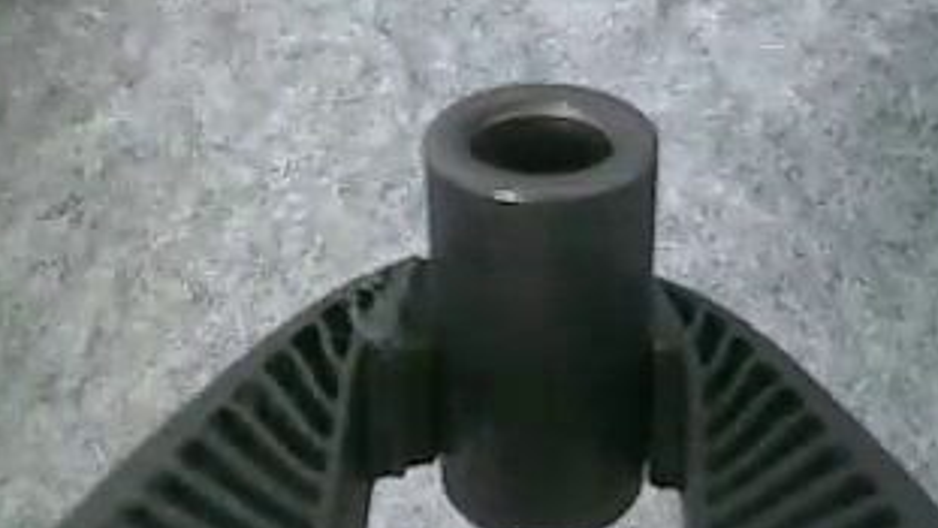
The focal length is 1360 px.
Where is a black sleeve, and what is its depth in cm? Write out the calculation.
Location: (535, 294)
Edge pixels: (429, 313), (652, 313)
Size in the image = 652 − 429 = 223 px
Real size ≈ 1.9 cm
Depth = focal length × real size / size in the image = 1360 × 1.9 / 223 = 11.6 cm
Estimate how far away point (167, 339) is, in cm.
25.3
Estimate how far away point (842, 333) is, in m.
0.221
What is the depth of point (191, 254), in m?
0.258
